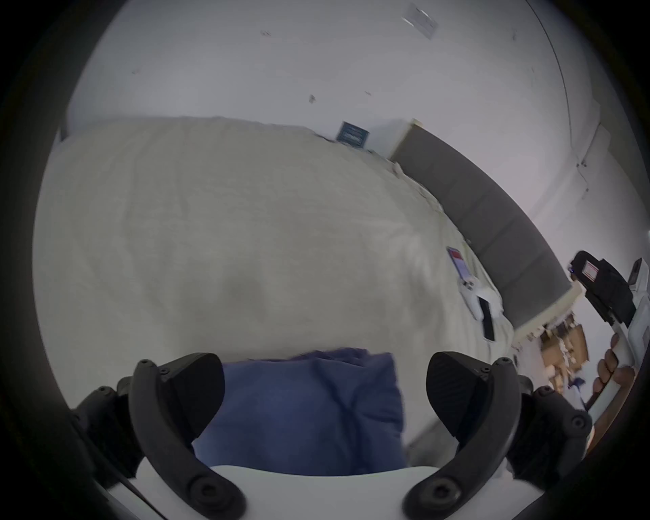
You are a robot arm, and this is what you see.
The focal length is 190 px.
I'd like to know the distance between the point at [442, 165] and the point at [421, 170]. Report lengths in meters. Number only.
0.133

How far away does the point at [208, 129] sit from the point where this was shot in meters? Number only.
0.508

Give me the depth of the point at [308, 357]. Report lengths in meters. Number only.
0.221

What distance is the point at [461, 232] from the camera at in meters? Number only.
0.663

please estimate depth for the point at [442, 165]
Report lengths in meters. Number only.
0.733

